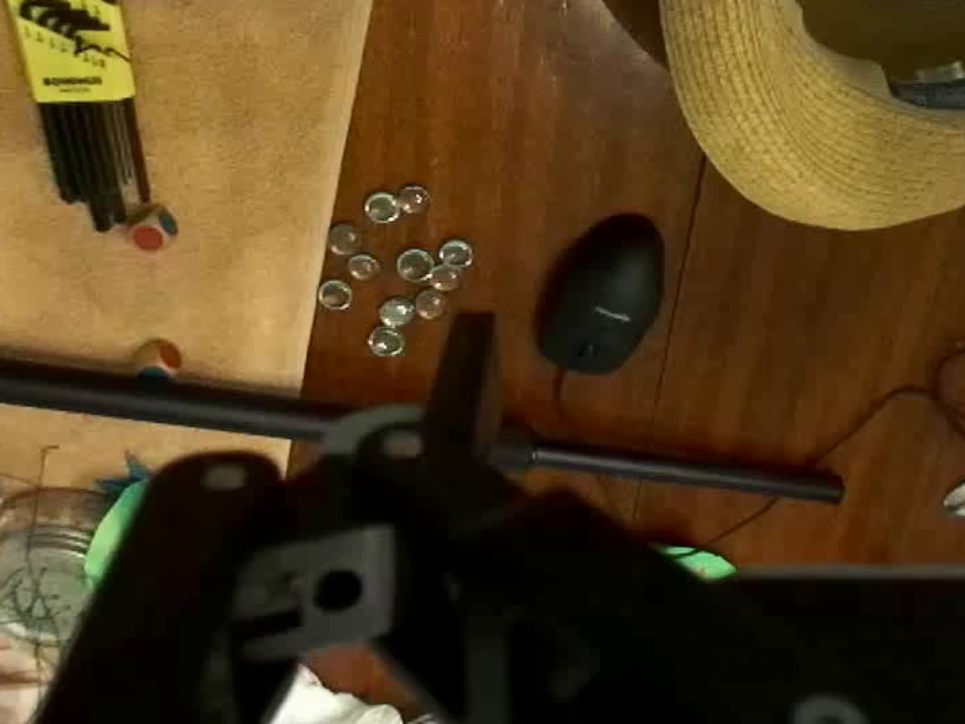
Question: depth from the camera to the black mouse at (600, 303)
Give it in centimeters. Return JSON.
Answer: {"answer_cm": 57.4}

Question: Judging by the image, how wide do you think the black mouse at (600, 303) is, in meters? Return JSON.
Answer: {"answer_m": 0.067}

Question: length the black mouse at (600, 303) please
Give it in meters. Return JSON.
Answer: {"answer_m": 0.103}

